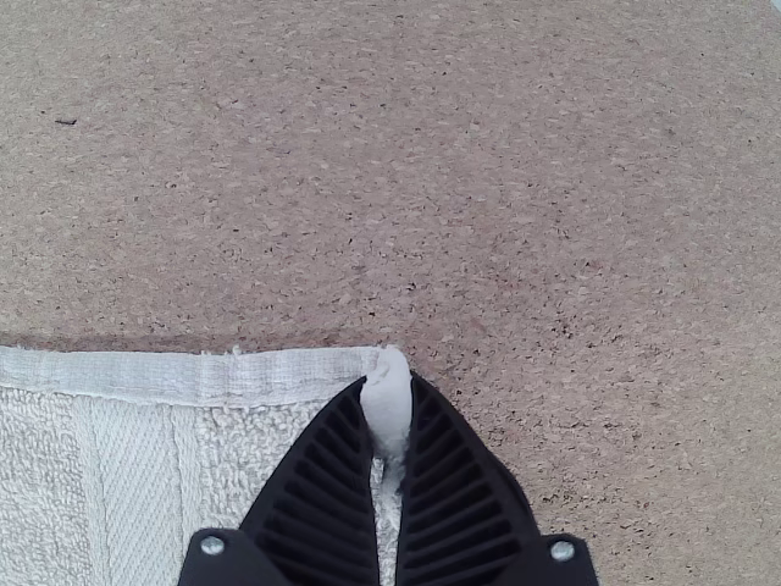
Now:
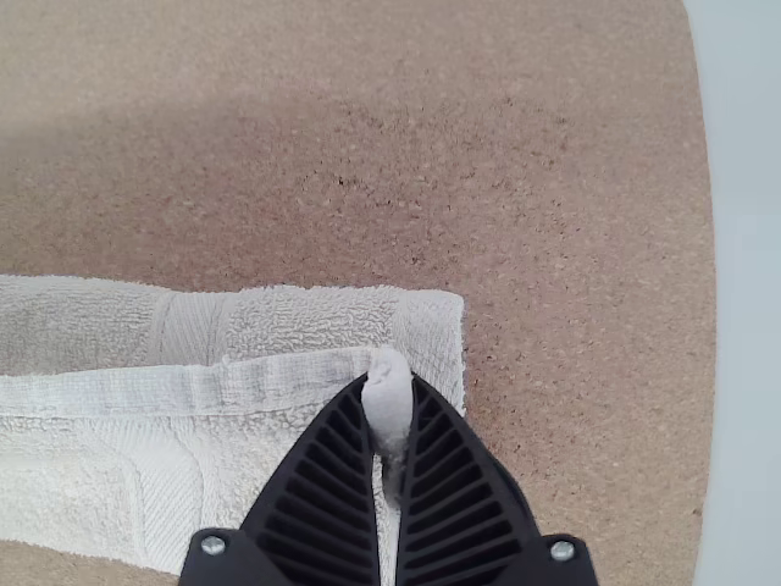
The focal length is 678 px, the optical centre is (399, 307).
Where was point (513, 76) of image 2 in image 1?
[562, 273]
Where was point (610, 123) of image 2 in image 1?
[720, 337]
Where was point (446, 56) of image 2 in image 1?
[438, 248]
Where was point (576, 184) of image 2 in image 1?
[668, 464]
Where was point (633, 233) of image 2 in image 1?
[741, 514]
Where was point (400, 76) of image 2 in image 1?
[360, 304]
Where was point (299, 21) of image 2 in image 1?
[162, 197]
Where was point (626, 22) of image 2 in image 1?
[732, 118]
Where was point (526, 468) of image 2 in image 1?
out of view
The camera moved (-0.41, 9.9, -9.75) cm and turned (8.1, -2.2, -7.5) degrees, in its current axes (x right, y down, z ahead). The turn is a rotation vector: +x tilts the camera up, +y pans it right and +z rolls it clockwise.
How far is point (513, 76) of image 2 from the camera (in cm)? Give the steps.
In image 1: (562, 273)
Lens distortion: too large to triangulate
Depth: about 22.6 cm
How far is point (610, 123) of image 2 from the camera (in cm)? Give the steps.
In image 1: (720, 337)
Lens distortion: too large to triangulate
Depth: about 22.2 cm
